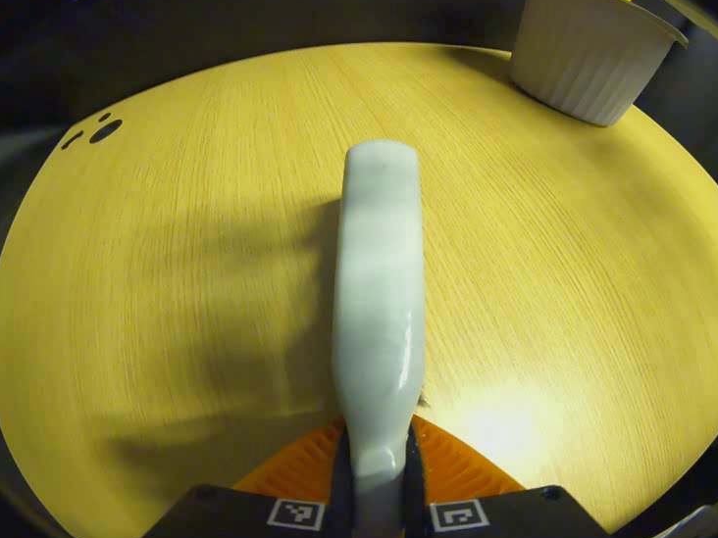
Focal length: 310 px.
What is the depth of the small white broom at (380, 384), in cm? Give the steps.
Actual size ≈ 3.1 cm
Opposite edges: (335, 384), (422, 384)
Size in pixels = 422 − 335 = 87 px
Distance = focal length × actual size / size in pixels = 310 × 3.1 / 87 = 11.0 cm
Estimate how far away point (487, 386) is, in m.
0.146
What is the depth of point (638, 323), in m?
0.162
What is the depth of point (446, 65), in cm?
29.3
